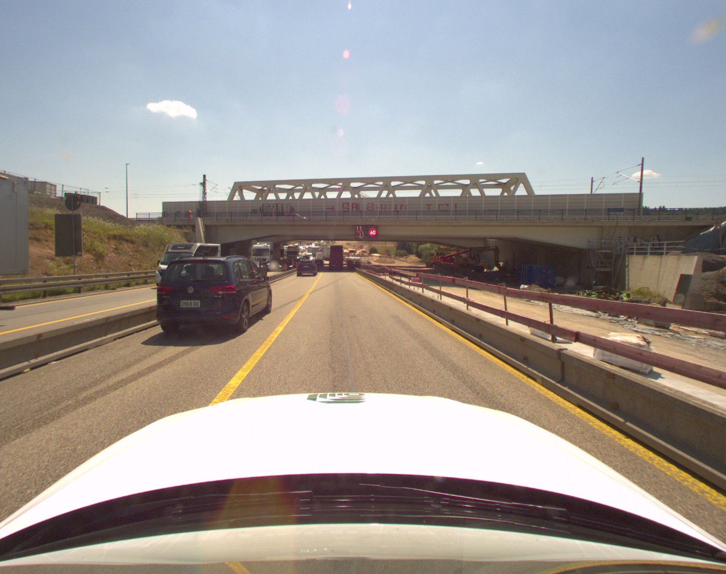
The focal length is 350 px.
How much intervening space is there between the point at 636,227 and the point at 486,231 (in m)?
15.3

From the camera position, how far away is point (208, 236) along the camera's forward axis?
49.0 meters

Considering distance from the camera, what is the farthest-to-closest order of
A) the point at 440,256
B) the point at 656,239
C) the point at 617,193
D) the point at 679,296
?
1. the point at 440,256
2. the point at 617,193
3. the point at 656,239
4. the point at 679,296

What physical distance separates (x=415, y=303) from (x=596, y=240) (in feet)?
132

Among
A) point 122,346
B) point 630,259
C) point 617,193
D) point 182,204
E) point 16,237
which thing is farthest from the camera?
point 182,204

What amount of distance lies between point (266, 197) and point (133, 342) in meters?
59.4

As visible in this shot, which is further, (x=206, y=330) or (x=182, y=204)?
(x=182, y=204)

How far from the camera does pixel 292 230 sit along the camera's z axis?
157 ft

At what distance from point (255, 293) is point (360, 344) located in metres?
3.26

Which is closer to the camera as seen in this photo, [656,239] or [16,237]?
[16,237]

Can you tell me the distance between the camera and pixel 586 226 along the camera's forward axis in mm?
42266

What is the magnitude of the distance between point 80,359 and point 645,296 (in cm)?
4025

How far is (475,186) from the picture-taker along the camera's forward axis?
6533cm

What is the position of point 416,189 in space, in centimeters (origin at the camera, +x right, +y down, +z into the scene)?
(984, -1837, 6680)

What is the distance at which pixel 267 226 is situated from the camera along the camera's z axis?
1894 inches

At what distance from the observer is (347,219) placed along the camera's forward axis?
158 feet

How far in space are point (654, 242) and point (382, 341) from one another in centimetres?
3896

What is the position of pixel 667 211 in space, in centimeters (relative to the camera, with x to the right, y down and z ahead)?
(3210, -805, 4018)

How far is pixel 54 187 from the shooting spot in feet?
144

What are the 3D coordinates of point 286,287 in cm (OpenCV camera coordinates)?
(-443, 3, 1971)

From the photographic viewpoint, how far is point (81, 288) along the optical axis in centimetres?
1548

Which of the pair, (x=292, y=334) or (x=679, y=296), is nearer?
(x=292, y=334)

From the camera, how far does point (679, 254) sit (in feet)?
119
